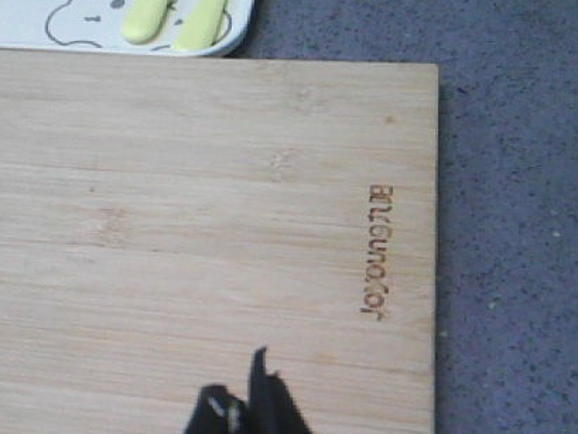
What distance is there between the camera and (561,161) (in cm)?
35.0

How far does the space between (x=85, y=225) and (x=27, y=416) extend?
92 millimetres

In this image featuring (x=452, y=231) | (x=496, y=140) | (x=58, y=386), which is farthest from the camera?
(x=496, y=140)

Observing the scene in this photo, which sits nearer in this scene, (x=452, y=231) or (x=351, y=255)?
(x=351, y=255)

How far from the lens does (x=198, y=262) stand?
0.978 feet

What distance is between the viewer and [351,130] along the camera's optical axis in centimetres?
34.3

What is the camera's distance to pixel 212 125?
34.9 cm

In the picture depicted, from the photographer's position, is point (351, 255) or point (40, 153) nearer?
point (351, 255)

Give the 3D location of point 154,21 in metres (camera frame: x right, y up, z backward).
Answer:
(-0.080, 0.116, -0.415)

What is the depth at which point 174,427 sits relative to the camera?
25.3 cm

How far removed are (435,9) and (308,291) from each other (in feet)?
0.727

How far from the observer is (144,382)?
26.4cm

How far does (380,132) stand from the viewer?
0.342 m

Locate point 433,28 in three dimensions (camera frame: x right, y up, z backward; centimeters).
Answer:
(8.2, 10.8, -41.6)

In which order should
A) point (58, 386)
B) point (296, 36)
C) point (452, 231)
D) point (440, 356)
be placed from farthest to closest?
point (296, 36)
point (452, 231)
point (440, 356)
point (58, 386)

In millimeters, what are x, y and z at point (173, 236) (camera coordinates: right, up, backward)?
(-52, -9, -307)

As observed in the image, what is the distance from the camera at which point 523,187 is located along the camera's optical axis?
34.0cm

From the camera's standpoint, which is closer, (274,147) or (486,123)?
(274,147)

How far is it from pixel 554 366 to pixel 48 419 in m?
0.197

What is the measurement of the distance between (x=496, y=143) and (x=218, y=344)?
0.178 m

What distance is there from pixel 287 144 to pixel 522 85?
135mm

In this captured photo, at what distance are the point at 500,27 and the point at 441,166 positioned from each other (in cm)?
11.4

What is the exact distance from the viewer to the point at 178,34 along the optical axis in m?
0.411
